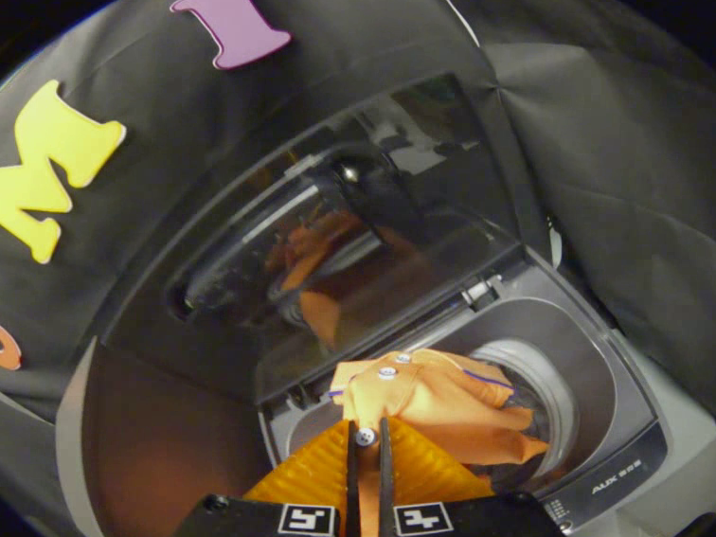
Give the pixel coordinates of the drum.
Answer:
(545, 386)

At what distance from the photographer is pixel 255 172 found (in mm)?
181

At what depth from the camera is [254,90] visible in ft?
1.343

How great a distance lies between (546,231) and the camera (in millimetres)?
700

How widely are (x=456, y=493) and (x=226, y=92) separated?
593 millimetres

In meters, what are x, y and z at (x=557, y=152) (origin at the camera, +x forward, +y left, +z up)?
(0.453, -0.376, 0.274)

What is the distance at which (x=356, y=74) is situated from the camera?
1.452ft

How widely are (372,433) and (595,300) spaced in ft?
2.512

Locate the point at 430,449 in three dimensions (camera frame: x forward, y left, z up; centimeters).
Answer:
(9.6, -2.8, -8.0)

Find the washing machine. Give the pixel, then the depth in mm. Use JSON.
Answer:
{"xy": [609, 430], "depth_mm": 138}

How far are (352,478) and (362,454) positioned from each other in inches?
1.10

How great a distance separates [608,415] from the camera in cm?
14.8

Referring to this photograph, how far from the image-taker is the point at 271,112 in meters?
0.451

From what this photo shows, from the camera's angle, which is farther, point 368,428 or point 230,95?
point 230,95

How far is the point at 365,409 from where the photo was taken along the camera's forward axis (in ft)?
0.444

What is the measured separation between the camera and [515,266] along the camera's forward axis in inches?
11.05

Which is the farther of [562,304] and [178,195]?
[178,195]

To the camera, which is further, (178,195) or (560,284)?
(178,195)

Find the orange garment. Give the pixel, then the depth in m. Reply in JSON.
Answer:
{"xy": [435, 408], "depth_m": 0.133}

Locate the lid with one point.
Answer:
(287, 260)

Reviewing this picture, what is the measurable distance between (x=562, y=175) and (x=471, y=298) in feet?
1.442
